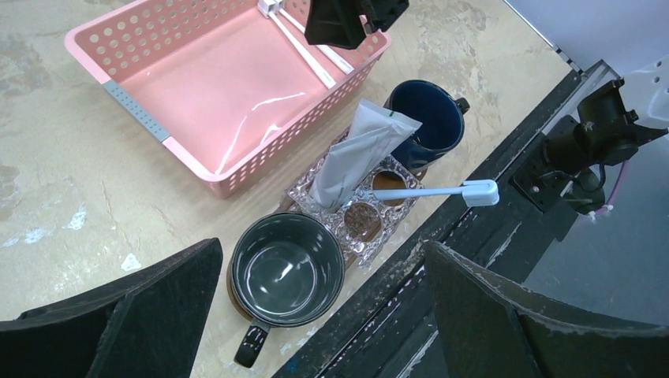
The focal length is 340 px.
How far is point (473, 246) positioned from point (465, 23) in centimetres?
41.1

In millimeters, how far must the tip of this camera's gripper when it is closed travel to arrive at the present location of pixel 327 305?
134

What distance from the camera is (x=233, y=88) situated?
43.8 centimetres

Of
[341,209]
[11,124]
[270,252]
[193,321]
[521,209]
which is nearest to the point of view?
[193,321]

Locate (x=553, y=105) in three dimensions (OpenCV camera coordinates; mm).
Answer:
(376, -148, 591)

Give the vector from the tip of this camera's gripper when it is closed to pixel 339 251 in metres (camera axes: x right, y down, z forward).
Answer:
(0.008, 0.026, 0.134)

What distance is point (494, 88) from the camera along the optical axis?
1.865 feet

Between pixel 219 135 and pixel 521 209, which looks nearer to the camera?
pixel 219 135

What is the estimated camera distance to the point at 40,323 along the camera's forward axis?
0.201ft

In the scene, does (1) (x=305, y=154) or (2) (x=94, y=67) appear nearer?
(2) (x=94, y=67)

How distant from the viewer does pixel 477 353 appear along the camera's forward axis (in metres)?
0.092

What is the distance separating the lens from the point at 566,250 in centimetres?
47.9

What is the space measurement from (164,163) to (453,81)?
441 millimetres

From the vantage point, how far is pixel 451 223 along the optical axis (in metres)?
0.457

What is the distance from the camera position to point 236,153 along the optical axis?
16.05 inches

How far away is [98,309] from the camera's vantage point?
0.074 meters

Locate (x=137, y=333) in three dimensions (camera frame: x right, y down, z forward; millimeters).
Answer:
(-51, 36, 85)

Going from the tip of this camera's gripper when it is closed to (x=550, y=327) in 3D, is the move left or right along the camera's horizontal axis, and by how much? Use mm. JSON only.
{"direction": "right", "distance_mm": 46}

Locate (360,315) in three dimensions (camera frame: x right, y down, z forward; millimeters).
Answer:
(25, 143, 388)

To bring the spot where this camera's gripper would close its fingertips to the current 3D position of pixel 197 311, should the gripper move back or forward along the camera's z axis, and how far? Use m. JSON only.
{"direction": "back", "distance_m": 0.027}

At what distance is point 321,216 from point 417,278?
182 millimetres

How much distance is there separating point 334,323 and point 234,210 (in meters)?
0.170

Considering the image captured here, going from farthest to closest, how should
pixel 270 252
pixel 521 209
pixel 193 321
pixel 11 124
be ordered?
pixel 521 209
pixel 11 124
pixel 270 252
pixel 193 321

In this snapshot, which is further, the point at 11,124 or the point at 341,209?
the point at 11,124

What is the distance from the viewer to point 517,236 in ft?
1.530

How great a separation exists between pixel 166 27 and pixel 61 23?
0.451ft

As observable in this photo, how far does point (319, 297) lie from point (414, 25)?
1.592ft
